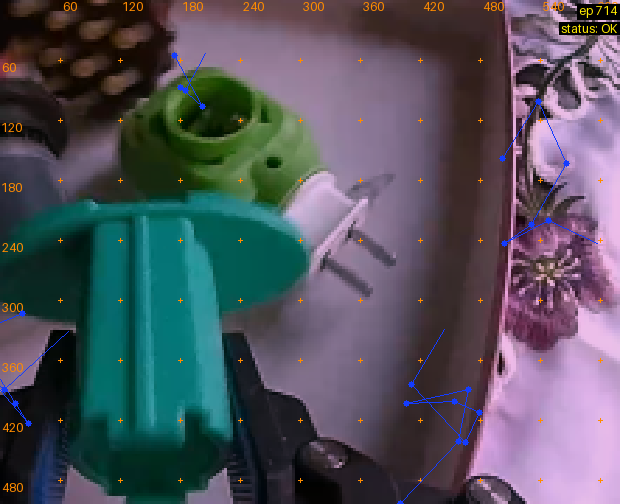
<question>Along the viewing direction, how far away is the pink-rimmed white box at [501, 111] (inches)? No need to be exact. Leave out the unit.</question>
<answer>7</answer>
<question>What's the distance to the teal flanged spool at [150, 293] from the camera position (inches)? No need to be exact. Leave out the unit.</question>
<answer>4</answer>
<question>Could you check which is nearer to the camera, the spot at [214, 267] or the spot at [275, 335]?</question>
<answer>spot at [214, 267]</answer>
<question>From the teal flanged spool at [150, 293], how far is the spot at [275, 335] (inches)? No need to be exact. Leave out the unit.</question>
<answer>3</answer>
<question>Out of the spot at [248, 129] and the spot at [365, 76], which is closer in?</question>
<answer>spot at [248, 129]</answer>
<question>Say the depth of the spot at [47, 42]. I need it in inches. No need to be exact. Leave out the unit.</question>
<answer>7</answer>
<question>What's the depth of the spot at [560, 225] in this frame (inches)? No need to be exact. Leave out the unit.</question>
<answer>8</answer>
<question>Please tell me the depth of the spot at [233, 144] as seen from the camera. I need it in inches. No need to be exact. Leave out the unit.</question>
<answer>6</answer>
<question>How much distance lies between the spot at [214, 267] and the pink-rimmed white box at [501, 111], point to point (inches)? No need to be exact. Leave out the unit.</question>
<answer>5</answer>
